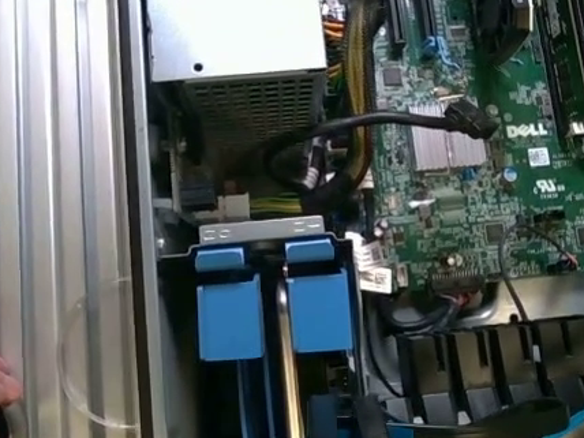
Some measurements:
[request] which one closer to camera, the spot at pixel (180, 326) or the spot at pixel (12, 366)?
[reply] Of the spot at pixel (180, 326) and the spot at pixel (12, 366), the lower depth value goes to the spot at pixel (180, 326).
[request] Quick one: depth of the spot at pixel (56, 90)?
[reply] The spot at pixel (56, 90) has a depth from the camera of 367 millimetres.
[request] please estimate depth for the spot at pixel (412, 231)
[reply] Looking through the camera, the spot at pixel (412, 231) is about 332 millimetres away.
[request] the depth at the spot at pixel (362, 27)?
[reply] The camera is separated from the spot at pixel (362, 27) by 261 millimetres.
[request] I want to know how far the spot at pixel (307, 128) is from the camera.
[reply] The depth of the spot at pixel (307, 128) is 255 millimetres.
[request] Any idea how far the spot at pixel (412, 231) is from the spot at pixel (180, 326)?
[reply] The direct distance between the spot at pixel (412, 231) and the spot at pixel (180, 326) works out to 181 millimetres.
